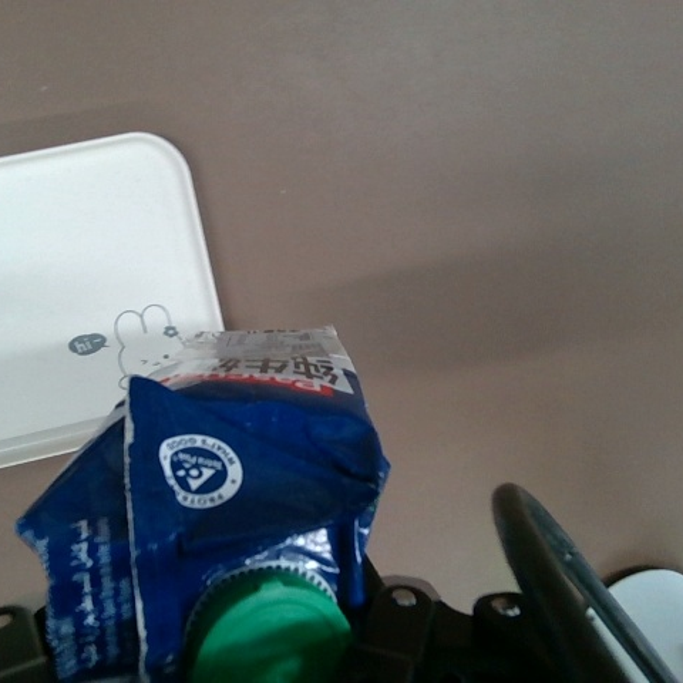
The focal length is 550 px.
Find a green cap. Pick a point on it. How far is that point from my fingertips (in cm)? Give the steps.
Where the fingertips would meet: pixel (244, 544), depth: about 16.4 cm
Green cap: pixel (266, 626), depth: about 9.7 cm
Forward = object depth - fingertip depth = 9.7 - 16.4 = -6.7 cm
Right of the fingertips: about 0.8 cm
Down from the fingertips: about -1.0 cm
Distance = sqrt(forward^2 + right^2 + down^2) = sqrt((-6.7)^2 + 0.8^2 + (-1.0)^2) = 6.8 cm
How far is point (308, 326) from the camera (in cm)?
43.8
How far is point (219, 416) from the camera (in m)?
0.124
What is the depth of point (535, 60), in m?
0.401
